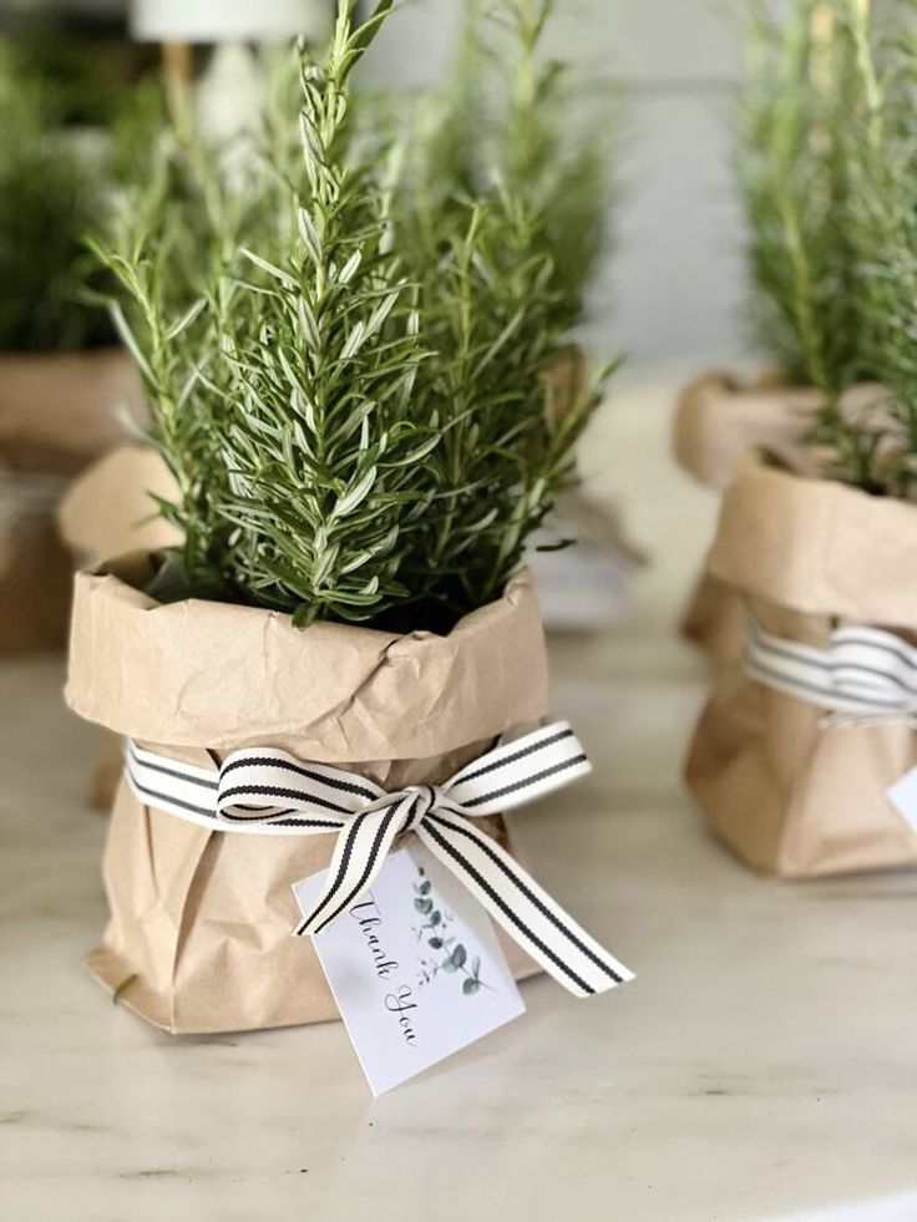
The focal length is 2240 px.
What is the distance between the camera and the kraft paper wrapping seen at 290,705?
=> 0.585 m.
i need the depth for the ribbon tail seen at 522,906
=> 0.616 m.
At what distance from the camera does the white gift tag seen at 413,967 appear?
=> 0.616 m.
What depth does the camera see the striped ribbon bow seen at 391,816 at?
=> 0.596 m.
Is the distance from the camera to the spot at pixel 337,652 smaller than the distance from the camera to the spot at pixel 880,862? True or false?
=> True.
Let me check the distance from the ribbon tail seen at 522,906 to the kraft paper wrapping seen at 290,705.
=> 0.089 m.
is the paper bag rolled rim seen at 298,674 closer than 1 m to the camera
True or false?
=> True.
